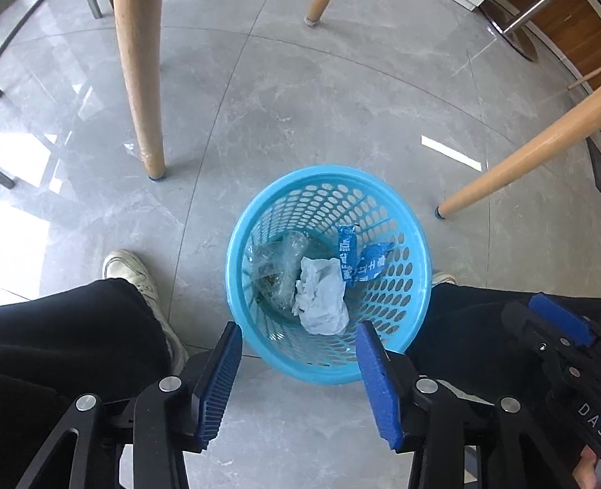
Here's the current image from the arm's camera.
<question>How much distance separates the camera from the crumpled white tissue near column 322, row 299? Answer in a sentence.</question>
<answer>That's 0.486 meters.</answer>
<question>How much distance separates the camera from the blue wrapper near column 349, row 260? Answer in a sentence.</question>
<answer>That's 0.460 meters.</answer>
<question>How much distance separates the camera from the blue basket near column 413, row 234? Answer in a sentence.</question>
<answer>That's 0.385 meters.</answer>
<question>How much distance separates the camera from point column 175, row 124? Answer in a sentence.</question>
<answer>That's 0.582 meters.</answer>
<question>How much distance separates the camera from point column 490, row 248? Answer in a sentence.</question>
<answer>That's 0.732 meters.</answer>
